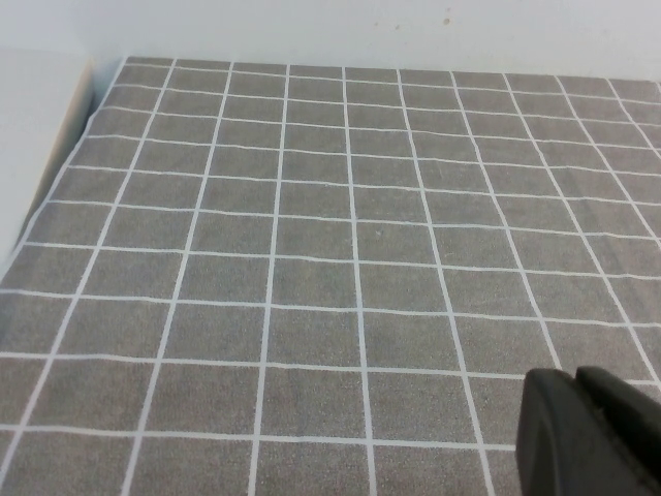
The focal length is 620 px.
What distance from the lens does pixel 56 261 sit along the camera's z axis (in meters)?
0.35

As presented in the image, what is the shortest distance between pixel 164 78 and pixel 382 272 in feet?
0.94

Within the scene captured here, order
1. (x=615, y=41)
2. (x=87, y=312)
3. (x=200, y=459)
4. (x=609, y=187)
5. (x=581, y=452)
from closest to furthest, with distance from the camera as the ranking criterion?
(x=581, y=452)
(x=200, y=459)
(x=87, y=312)
(x=609, y=187)
(x=615, y=41)

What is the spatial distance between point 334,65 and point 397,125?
4.59 inches

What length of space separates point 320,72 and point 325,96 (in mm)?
46

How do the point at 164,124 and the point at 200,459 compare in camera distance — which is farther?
the point at 164,124

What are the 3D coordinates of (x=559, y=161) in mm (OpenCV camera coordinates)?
(181, -73, 488)

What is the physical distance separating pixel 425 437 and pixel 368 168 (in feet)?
0.73

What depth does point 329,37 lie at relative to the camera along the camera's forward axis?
1.858 feet

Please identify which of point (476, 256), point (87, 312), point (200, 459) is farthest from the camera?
point (476, 256)

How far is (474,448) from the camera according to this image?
283mm

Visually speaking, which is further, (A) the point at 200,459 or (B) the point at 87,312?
(B) the point at 87,312

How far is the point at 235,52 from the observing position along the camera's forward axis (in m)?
0.57

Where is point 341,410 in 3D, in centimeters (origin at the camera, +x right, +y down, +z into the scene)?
(0.7, 7.2, 29.2)

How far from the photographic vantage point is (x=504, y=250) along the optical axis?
396mm

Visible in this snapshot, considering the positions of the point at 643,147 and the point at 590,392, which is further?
the point at 643,147

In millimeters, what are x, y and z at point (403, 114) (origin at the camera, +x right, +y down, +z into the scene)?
(64, -119, 525)

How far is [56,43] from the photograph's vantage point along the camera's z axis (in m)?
0.55

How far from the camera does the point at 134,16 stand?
0.54 meters

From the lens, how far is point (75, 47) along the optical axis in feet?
1.82

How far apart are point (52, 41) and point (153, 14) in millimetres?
94

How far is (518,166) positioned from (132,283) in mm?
297

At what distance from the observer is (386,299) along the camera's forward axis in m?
0.35
